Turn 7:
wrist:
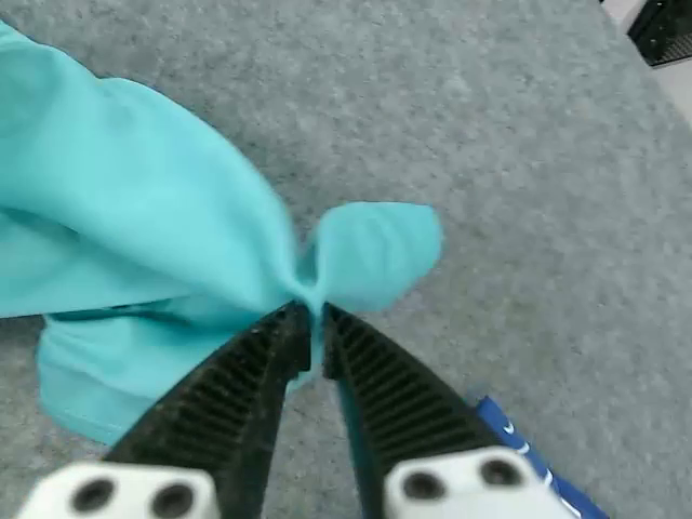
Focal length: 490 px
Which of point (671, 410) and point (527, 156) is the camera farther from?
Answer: point (671, 410)
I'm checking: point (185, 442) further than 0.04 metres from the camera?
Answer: yes
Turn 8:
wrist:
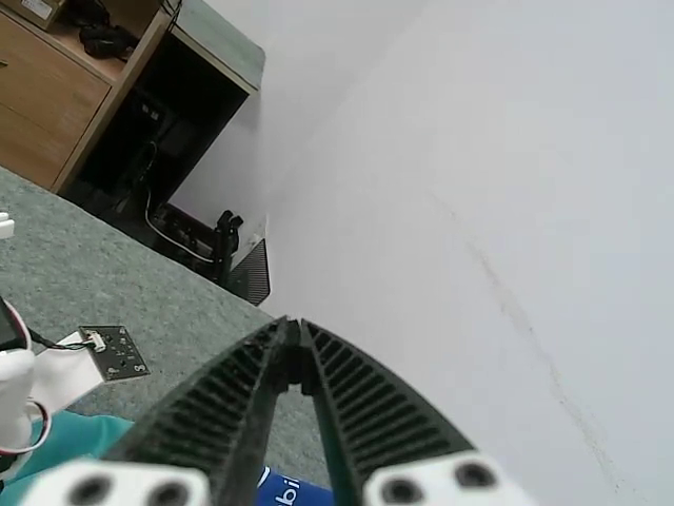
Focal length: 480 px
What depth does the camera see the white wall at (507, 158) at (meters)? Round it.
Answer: 0.87
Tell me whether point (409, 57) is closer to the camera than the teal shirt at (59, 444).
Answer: no
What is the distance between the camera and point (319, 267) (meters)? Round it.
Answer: 1.29
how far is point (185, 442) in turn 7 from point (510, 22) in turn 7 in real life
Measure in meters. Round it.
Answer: 0.30
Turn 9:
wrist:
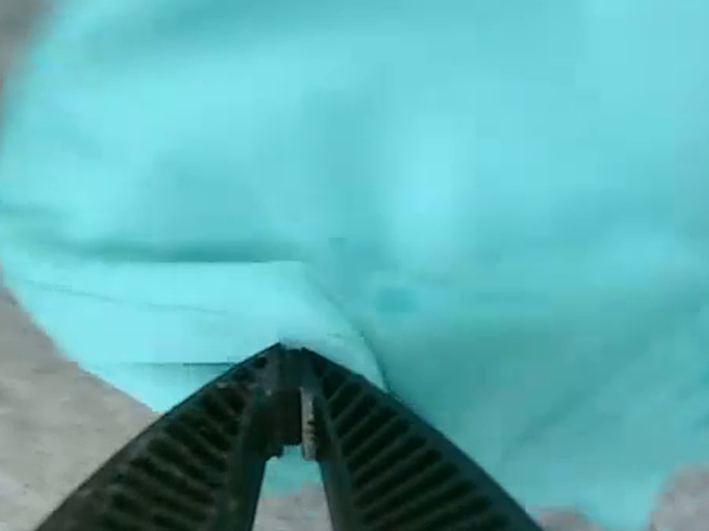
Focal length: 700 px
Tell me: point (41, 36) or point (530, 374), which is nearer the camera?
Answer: point (41, 36)
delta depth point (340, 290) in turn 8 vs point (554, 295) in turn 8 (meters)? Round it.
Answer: 0.47
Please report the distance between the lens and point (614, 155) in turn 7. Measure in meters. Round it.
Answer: 0.34
